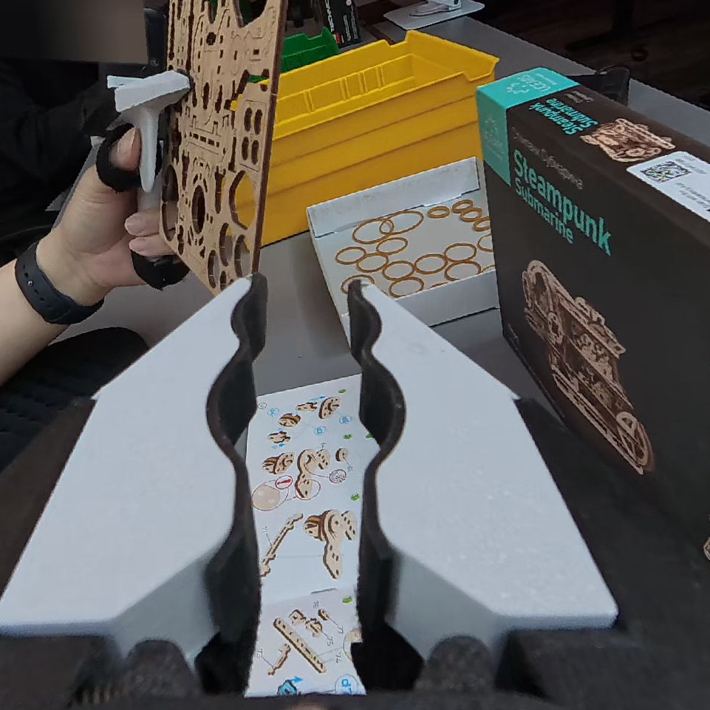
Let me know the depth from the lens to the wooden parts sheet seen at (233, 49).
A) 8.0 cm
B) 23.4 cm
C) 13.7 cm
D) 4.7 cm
B
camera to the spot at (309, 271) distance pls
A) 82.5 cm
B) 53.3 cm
B
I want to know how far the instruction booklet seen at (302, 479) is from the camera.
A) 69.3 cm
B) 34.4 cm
B
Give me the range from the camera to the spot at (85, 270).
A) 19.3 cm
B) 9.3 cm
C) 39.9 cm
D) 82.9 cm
C
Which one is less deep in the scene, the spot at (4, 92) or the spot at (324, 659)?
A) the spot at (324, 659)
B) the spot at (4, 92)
A
